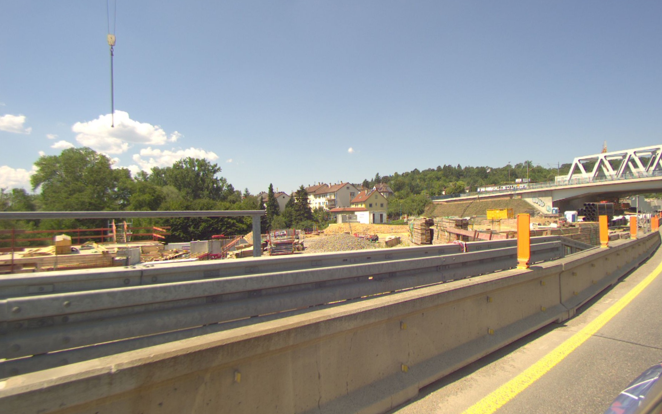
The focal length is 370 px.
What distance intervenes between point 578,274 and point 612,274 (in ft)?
9.32

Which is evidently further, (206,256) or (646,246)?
(206,256)

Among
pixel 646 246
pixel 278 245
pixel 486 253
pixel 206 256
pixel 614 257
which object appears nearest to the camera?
pixel 486 253

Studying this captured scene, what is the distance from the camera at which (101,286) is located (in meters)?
16.0

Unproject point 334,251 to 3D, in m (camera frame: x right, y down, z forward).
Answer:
(0.21, 3.02, 26.19)

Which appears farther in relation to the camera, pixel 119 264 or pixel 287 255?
pixel 287 255

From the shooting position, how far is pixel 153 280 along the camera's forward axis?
1748cm

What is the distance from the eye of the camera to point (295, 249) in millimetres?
27564

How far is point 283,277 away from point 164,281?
25.2 ft

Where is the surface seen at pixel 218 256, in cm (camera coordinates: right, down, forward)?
(-1062, 451, 3534)

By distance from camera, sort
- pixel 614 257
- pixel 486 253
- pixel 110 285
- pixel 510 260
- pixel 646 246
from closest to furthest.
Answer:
pixel 486 253 < pixel 510 260 < pixel 614 257 < pixel 646 246 < pixel 110 285

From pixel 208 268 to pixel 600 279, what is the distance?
25.2 m

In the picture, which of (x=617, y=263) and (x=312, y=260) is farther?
(x=312, y=260)

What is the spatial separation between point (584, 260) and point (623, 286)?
2322 millimetres

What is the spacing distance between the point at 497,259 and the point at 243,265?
20.3m

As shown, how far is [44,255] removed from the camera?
68.0ft

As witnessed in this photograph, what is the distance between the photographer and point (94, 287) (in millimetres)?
15856

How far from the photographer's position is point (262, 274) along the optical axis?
23.7 m

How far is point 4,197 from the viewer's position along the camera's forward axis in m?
56.3

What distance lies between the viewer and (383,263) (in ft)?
73.1

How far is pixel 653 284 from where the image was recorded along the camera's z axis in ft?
26.3

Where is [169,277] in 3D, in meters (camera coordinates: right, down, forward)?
(-7.71, 3.24, 17.90)

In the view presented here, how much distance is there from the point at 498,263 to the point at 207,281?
20075mm
